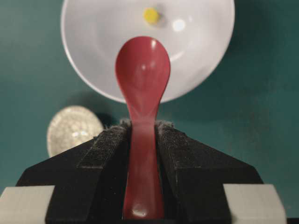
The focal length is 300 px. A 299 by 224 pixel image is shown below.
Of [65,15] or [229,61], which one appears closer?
[65,15]

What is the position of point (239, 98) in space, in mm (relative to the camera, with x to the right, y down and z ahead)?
(96, -19, 314)

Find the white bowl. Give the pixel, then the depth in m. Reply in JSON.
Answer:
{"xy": [93, 28], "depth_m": 0.308}

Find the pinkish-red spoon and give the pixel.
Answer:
[142,70]

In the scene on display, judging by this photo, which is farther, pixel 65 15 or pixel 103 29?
pixel 103 29

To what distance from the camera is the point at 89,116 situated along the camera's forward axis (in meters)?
0.314

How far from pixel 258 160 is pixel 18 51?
11.78 inches

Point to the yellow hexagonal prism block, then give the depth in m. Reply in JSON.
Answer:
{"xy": [150, 15], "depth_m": 0.310}

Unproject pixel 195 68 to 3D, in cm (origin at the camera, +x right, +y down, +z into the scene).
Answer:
(4.5, -4.6, 28.6)

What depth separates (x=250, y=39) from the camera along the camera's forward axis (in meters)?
0.316

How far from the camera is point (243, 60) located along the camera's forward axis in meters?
0.316

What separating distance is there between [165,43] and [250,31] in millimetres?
89

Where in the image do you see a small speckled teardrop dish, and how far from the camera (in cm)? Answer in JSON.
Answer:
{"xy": [73, 128], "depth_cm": 33.3}

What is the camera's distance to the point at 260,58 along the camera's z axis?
313 mm

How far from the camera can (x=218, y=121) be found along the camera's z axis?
317 mm

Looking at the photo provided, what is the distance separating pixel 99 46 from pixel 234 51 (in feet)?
0.462

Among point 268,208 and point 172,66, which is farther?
point 172,66

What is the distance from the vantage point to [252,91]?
0.313 meters

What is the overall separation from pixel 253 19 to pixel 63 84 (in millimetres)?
220

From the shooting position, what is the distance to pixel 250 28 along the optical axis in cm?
31.7

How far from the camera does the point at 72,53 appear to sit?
0.908ft
